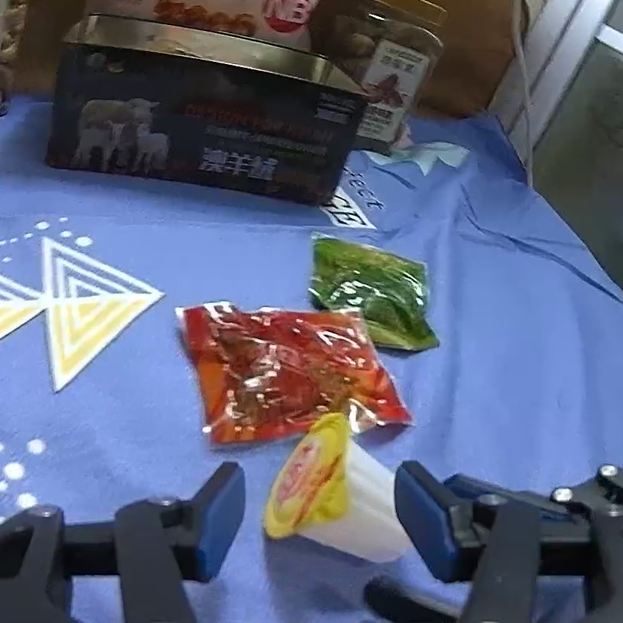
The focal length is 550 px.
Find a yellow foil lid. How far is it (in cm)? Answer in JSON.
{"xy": [333, 501], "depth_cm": 14.4}
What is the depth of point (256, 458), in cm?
19.8
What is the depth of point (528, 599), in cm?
6.6
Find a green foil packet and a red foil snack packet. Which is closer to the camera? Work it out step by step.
Green foil packet: at (374, 291), depth ≈ 29.8 cm
Red foil snack packet: at (289, 372), depth ≈ 22.5 cm
Compare the depths: 22.5 < 29.8
Answer: red foil snack packet
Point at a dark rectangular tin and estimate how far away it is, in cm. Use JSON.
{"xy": [205, 125], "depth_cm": 31.6}
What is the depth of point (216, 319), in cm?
23.4
